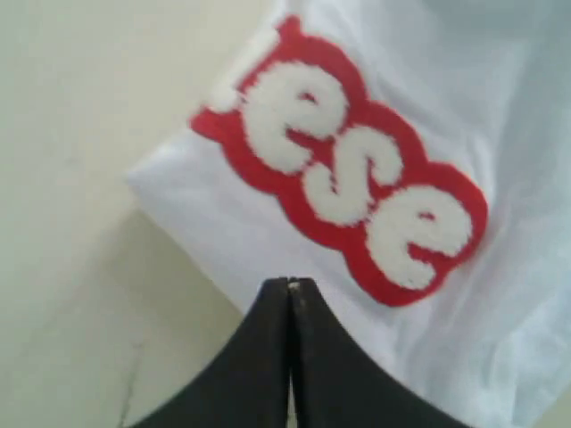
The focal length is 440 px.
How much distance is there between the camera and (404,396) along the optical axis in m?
0.07

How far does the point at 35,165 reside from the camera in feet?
0.85

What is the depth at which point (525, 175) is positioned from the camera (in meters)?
0.22

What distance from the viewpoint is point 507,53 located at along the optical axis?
0.22 m

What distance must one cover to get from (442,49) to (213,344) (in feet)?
0.64

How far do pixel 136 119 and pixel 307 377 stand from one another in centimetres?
21.0

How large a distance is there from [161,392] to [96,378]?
0.04 m

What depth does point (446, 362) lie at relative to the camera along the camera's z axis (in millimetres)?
216

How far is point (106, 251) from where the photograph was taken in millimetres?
249

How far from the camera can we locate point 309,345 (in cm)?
8.2

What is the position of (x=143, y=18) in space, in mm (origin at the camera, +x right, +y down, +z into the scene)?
(-79, -99, 249)

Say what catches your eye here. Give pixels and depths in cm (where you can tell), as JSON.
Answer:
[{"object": "red logo", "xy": [357, 187]}, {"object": "white T-shirt", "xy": [508, 294], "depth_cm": 21.2}]

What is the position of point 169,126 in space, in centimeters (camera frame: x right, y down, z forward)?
(-6.3, -3.8, 24.5)

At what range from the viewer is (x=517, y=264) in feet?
0.70

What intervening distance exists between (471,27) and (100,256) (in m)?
0.23
